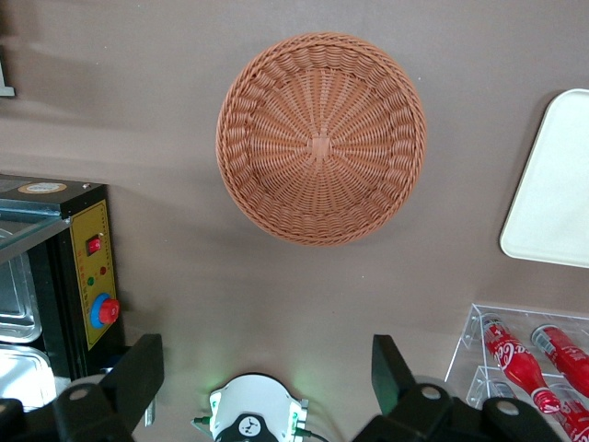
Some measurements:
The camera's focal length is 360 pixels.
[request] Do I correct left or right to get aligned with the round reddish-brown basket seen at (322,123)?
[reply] right
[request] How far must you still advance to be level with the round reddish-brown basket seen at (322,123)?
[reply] ~39.4 centimeters
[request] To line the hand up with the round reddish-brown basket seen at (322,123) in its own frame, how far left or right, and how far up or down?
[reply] right by 5.2 centimeters and up by 14.0 centimeters
